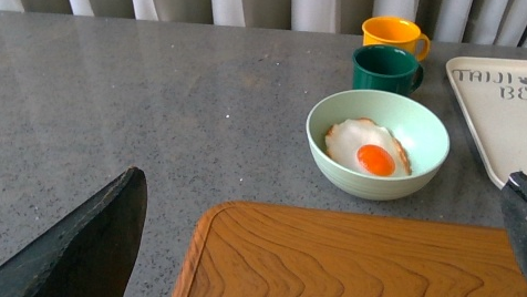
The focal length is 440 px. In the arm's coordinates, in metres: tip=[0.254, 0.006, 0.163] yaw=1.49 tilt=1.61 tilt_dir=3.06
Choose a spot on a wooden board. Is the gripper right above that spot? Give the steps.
Wooden board: pixel (275, 277)
Where the gripper would land: below the image
Gap right in the image ≈ -0.006 m
Gap up in the image ≈ 0.141 m
Image right, in the arm's axes = (cos(yaw), sin(yaw)) = (cos(1.49), sin(1.49)) = (0.081, 0.997)
Image up, in the arm's axes = (-sin(yaw), cos(yaw)) = (-0.997, 0.081)
Move = gap right · image right + gap up · image up = -0.006 · (0.081, 0.997) + 0.141 · (-0.997, 0.081) = (-0.141, 0.005) m
Goal = tip + move = (0.254, 0.006) + (-0.141, 0.005) = (0.113, 0.011) m
Distance to move = √((-0.141)² + 0.005²) = 0.141 m
Lined up (within 0.02 m)? 0.141 ≥ 0.02, so no
